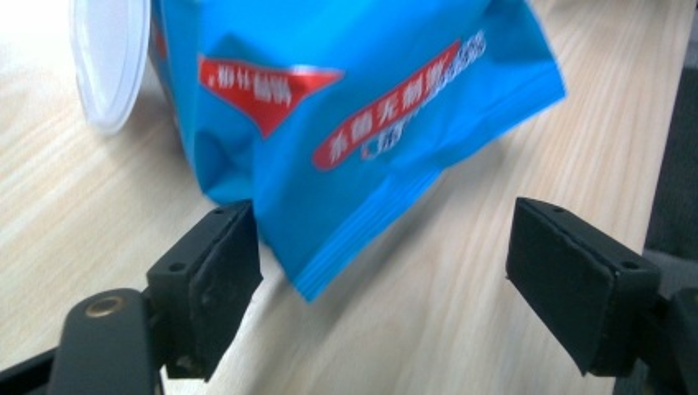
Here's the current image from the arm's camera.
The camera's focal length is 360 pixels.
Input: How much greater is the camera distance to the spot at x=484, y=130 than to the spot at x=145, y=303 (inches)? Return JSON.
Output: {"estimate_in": 2.5}
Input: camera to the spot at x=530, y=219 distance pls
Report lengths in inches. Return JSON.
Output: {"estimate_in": 3.5}
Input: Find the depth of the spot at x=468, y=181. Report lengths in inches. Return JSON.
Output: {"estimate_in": 6.1}
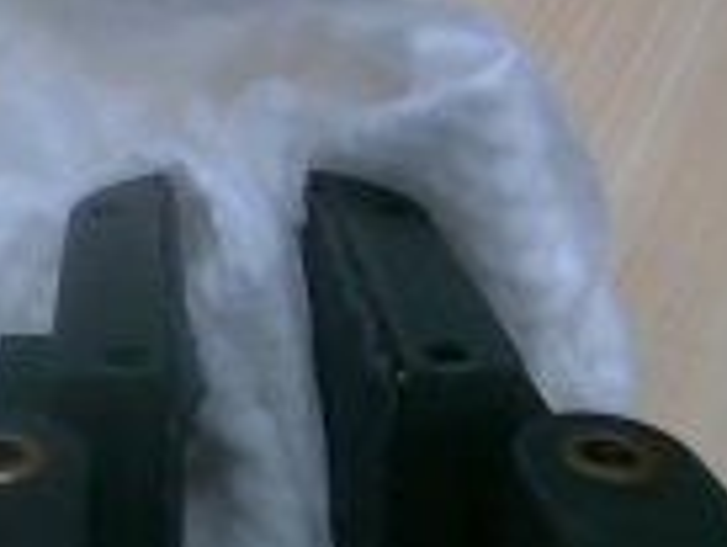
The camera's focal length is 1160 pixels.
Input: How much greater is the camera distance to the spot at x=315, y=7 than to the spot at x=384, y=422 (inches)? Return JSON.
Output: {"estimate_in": 1.3}
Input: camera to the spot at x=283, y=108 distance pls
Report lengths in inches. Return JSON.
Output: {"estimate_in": 4.1}
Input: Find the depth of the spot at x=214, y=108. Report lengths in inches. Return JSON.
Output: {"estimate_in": 4.3}
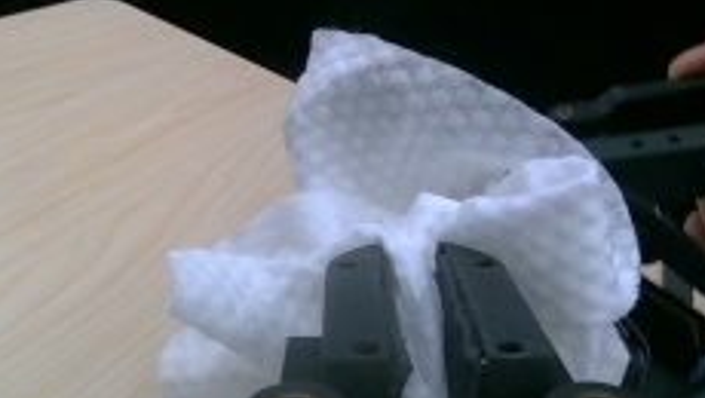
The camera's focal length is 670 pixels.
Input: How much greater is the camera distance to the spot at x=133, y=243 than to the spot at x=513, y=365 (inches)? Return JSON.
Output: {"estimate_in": 10.6}
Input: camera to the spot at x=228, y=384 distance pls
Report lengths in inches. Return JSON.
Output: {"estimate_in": 4.2}
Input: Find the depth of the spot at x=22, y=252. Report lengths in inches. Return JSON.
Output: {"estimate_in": 12.5}
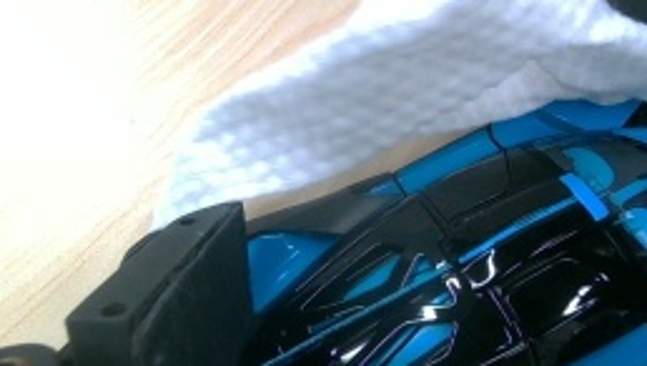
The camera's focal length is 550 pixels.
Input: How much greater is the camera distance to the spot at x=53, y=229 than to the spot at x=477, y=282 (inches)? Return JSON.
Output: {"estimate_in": 2.4}
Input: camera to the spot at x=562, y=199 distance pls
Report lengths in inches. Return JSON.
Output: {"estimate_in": 3.8}
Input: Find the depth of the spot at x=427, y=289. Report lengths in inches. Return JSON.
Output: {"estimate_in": 3.7}
